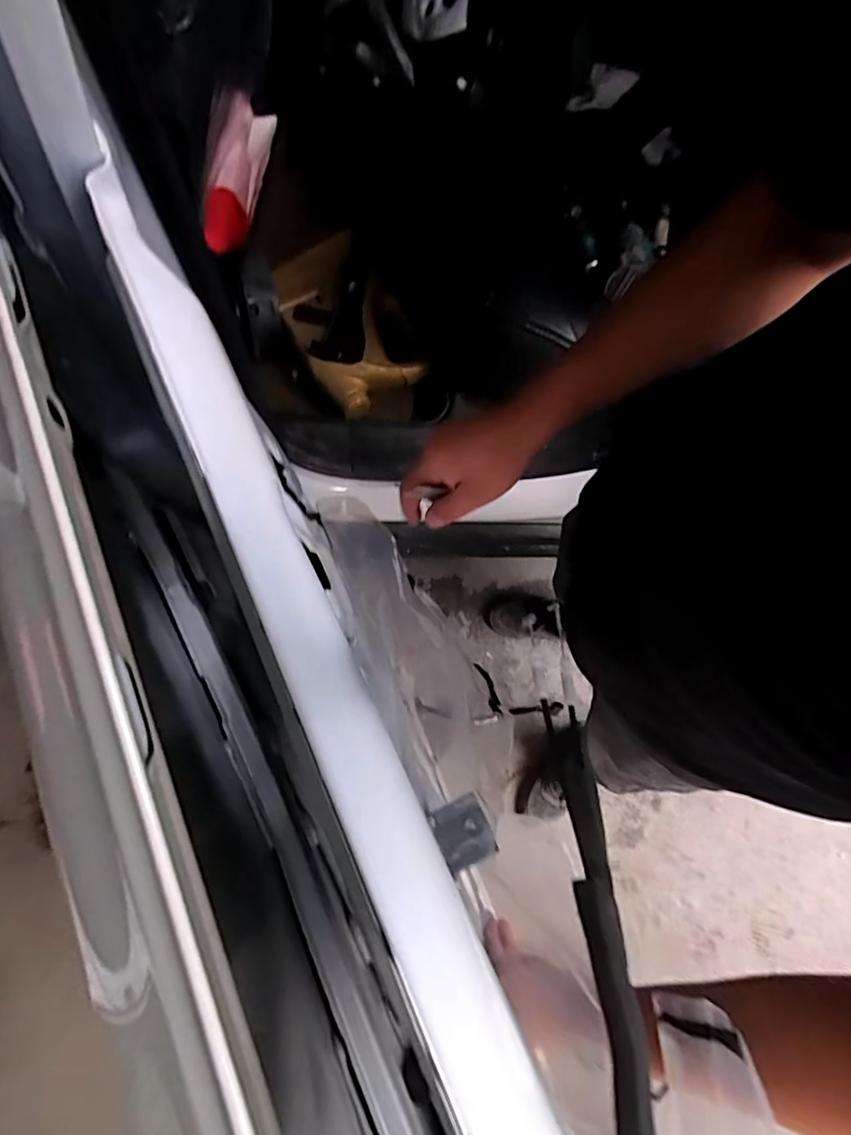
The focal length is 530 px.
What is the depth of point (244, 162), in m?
0.593
